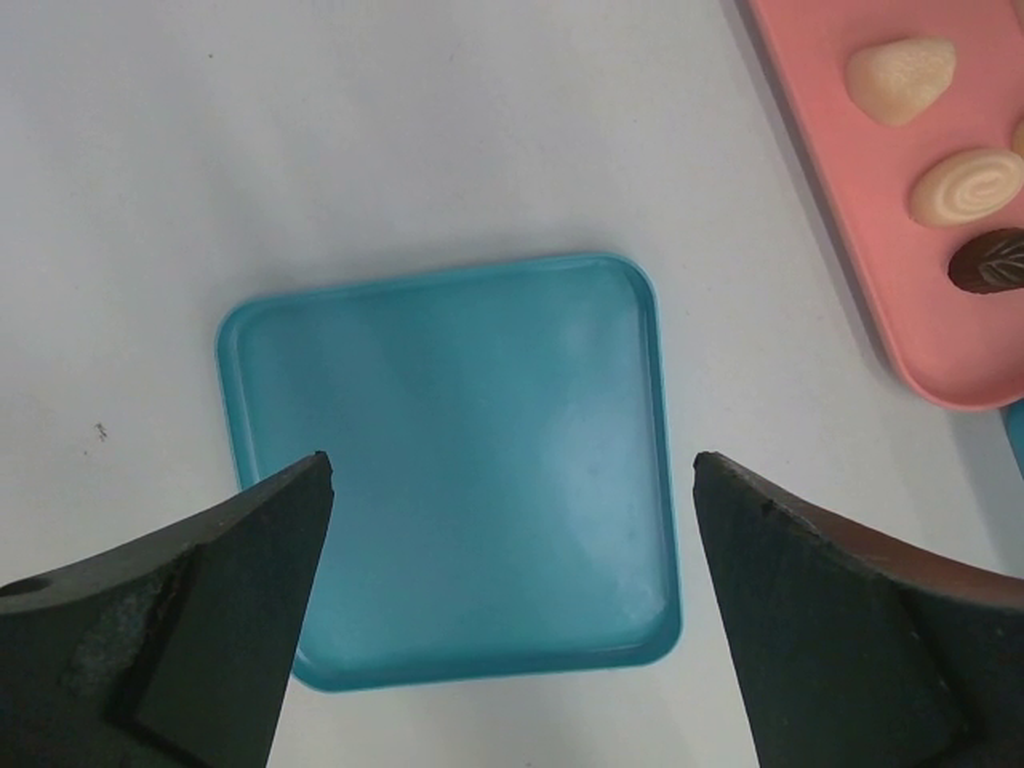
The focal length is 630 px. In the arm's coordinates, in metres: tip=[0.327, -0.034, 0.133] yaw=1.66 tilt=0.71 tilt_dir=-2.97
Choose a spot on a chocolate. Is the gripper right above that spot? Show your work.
Chocolate: pixel (962, 186)
Where the gripper would land: (533, 381)
Error right in the picture ≈ 0.160 m
Error up in the picture ≈ 0.077 m
Picture right, in the arm's axes = (cos(yaw), sin(yaw)) = (cos(1.66), sin(1.66)) = (-0.089, 0.996)
Picture up, in the arm's axes = (-sin(yaw), cos(yaw)) = (-0.996, -0.089)
Move = error right × picture right + error up × picture up = 0.160 × (-0.089, 0.996) + 0.077 × (-0.996, -0.089) = (-0.091, 0.153) m
Goal = tip + move = (0.327, -0.034) + (-0.091, 0.153) = (0.236, 0.119) m
Distance to move = √((-0.091)² + 0.153²) = 0.178 m
Lined up (within 0.02 m)? 0.178 ≥ 0.02, so no
